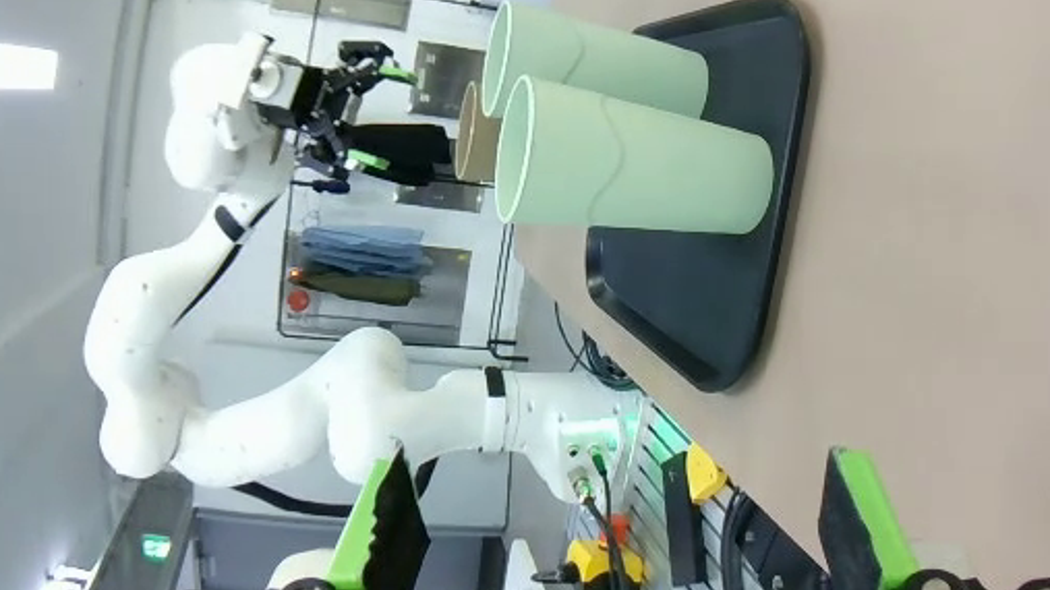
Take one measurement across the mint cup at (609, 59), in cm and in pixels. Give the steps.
True size ~ 16.7 cm
Opposite edges: (485, 58), (705, 61)
Size in the image = sqrt((705 - 485)**2 + (61 - 58)**2) = 220 px
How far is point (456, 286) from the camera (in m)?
4.37
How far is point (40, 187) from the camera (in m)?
2.77
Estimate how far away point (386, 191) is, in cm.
418.2
